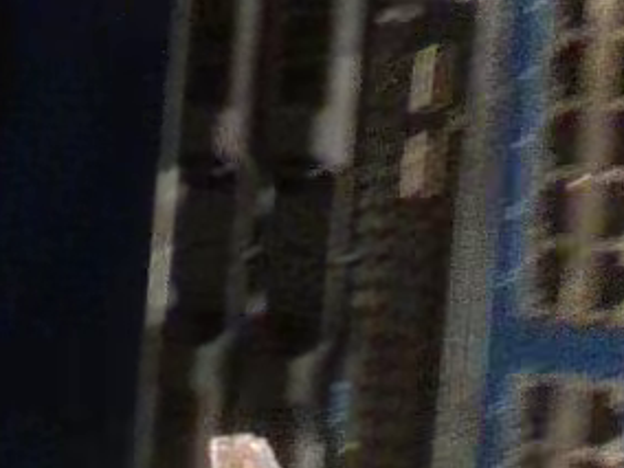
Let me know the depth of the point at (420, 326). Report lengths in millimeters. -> Roughly 285 mm from the viewpoint.
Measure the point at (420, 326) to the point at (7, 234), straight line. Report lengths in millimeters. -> roughly 156 mm
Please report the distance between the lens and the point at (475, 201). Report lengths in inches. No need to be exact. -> Depth: 11 in.
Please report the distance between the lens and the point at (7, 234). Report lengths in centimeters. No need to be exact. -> 39 cm, roughly.
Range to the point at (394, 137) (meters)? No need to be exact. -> The camera is 0.29 m from the point at (394, 137).
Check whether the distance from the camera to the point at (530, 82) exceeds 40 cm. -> No.
